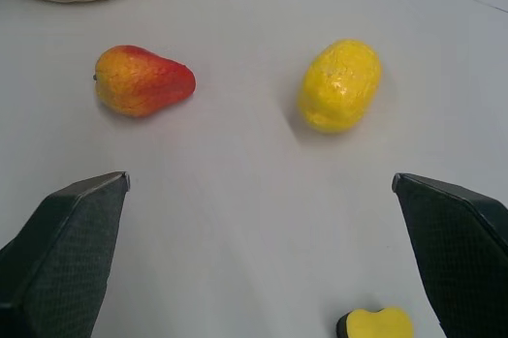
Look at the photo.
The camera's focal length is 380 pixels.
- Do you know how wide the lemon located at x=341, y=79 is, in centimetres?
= 4.9
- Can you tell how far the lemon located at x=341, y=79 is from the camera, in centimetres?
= 26.3
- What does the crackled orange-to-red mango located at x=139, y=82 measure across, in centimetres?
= 6.6
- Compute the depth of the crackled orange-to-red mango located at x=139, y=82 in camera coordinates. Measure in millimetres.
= 268
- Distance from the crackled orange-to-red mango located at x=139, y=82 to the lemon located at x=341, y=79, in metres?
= 0.141
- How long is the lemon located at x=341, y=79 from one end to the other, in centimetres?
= 7.4
